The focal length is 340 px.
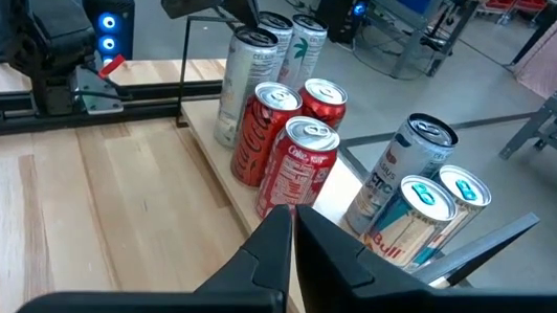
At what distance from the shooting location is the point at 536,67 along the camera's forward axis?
3.833 metres

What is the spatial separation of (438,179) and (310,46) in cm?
26.0

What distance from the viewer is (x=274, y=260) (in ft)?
0.226

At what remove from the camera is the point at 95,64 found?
0.571 metres

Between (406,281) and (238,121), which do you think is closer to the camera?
(406,281)

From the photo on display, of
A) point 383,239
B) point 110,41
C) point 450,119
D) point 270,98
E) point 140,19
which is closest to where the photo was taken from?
point 383,239

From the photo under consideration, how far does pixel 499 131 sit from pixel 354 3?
5.560ft

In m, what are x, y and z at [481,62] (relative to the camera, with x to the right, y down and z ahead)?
(2.461, -1.144, 4.228)

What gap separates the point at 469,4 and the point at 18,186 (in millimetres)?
3525

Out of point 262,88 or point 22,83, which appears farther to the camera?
point 22,83

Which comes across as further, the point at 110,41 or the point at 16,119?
the point at 110,41

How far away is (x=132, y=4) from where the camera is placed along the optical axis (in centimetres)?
171.4

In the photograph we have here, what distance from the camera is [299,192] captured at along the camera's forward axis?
0.360 m

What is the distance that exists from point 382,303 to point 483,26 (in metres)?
6.412

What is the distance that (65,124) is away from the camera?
0.477 metres

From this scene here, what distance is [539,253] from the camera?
186.9 cm

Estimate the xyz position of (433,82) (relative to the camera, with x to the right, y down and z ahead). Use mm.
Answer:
(1505, -720, 3364)

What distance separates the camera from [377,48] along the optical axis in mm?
3486

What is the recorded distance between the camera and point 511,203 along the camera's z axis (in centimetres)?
215.0

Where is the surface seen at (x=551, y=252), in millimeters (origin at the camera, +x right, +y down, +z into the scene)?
(1499, 531, 1903)

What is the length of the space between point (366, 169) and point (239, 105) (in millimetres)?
1698

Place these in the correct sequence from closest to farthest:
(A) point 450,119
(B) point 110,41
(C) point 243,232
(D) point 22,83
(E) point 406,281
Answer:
(E) point 406,281, (C) point 243,232, (D) point 22,83, (B) point 110,41, (A) point 450,119

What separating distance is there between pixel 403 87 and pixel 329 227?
10.703 ft
